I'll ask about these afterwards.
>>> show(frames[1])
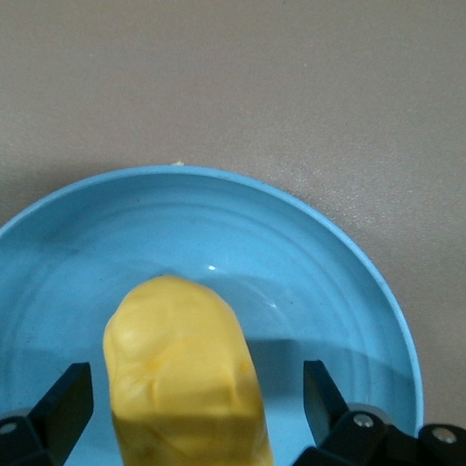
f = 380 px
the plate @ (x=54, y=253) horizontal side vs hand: Left.
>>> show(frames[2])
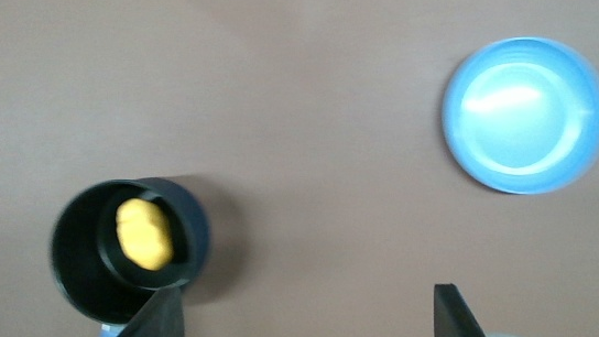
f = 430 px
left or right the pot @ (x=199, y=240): Left.
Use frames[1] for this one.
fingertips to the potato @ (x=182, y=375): 53 mm.
